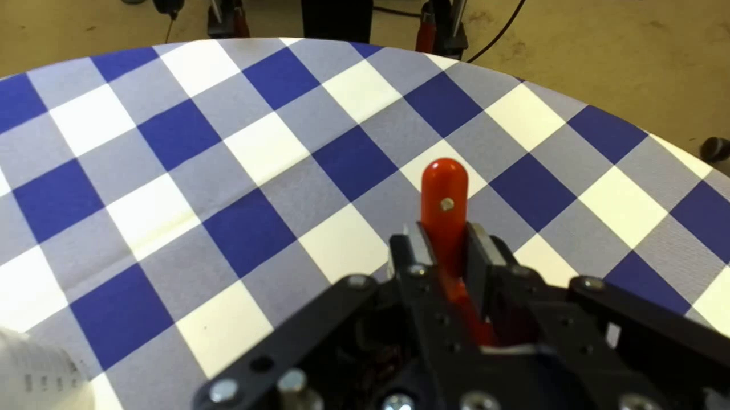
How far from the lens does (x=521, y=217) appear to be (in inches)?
10.73

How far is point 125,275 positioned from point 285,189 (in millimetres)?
105

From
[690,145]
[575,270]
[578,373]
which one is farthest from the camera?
[690,145]

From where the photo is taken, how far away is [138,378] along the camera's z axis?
8.73 inches

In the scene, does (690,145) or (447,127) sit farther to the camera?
(690,145)

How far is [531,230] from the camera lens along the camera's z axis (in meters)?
0.269

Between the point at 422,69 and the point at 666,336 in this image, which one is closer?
the point at 666,336

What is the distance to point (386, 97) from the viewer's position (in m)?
0.304

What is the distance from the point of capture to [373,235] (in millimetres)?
262

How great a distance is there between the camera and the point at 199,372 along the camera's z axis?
22.5 centimetres

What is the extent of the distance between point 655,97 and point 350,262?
4.944ft

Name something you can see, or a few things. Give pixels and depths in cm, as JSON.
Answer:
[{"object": "spoon", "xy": [445, 181], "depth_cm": 16.0}]

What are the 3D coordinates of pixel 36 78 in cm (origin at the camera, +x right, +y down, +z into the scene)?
(-23.1, -8.9, 29.4)

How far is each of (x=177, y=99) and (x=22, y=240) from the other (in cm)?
12.7

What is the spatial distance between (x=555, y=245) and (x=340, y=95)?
178mm

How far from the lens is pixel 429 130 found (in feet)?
0.968

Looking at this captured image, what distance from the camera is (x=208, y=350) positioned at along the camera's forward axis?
0.754 feet

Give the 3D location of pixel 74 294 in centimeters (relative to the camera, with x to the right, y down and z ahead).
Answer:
(-16.4, 5.1, 23.7)
